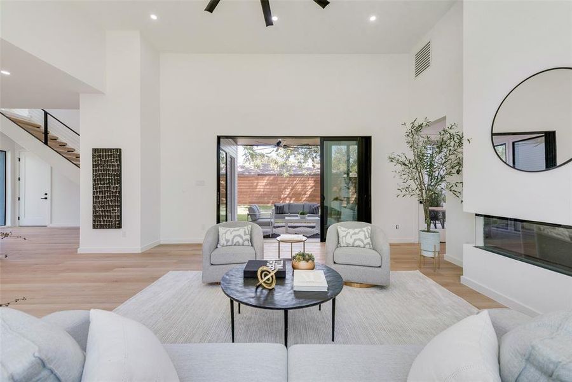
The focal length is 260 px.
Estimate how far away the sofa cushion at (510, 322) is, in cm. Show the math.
Edge pixels: (494, 330), (530, 317)
Actual span ≈ 17.3 cm
Span in pixels = √((530 - 494)² + (330 - 317)²) = 38 px
Depth = focal length × actual span / span in pixels = 260 × 17.3 / 38 = 118.4 cm
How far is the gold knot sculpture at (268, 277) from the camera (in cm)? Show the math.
Edge pixels: (266, 266), (266, 289)
Actual span ≈ 18.1 cm
Span in pixels = 289 - 266 = 23 px
Depth = focal length × actual span / span in pixels = 260 × 18.1 / 23 = 204.6 cm
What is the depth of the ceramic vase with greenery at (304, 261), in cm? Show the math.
Edge pixels: (291, 260), (315, 260)
Actual span ≈ 23.3 cm
Span in pixels = 315 - 291 = 24 px
Depth = focal length × actual span / span in pixels = 260 × 23.3 / 24 = 252.4 cm
